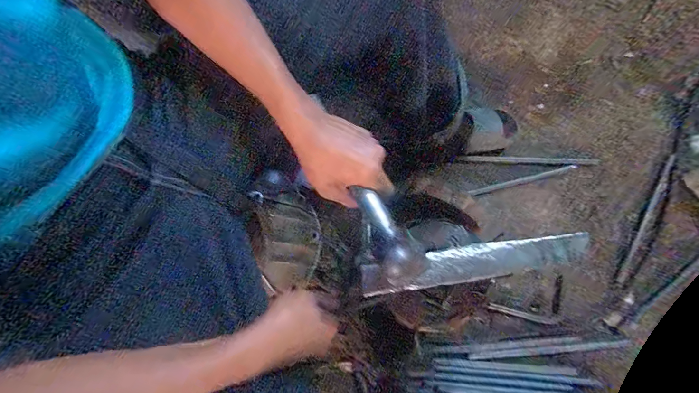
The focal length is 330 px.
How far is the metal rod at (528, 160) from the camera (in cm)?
79.2
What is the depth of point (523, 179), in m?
0.78
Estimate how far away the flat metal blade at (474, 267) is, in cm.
42.9
